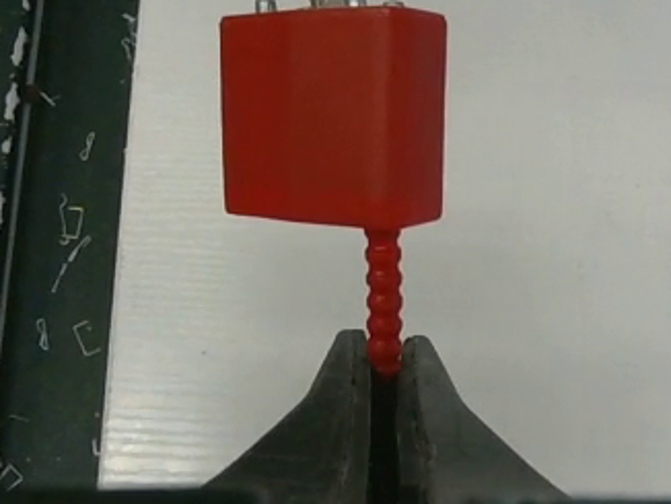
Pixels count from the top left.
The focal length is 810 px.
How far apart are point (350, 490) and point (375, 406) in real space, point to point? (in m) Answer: Approximately 0.027 metres.
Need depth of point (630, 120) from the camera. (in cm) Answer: Approximately 36.0 centimetres.
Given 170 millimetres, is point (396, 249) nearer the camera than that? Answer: Yes.
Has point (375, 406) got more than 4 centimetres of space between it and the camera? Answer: Yes.
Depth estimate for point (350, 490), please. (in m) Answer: Approximately 0.079 metres.
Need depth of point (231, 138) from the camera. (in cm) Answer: Approximately 12.3 centimetres.
